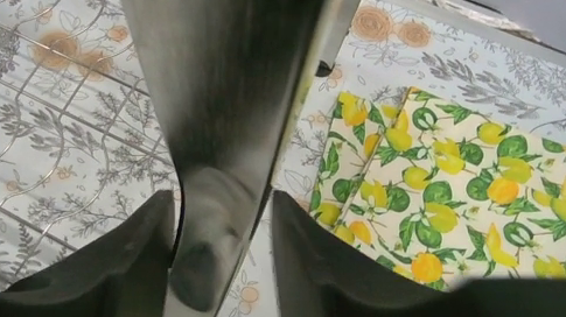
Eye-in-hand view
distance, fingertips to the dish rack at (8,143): 0.29 meters
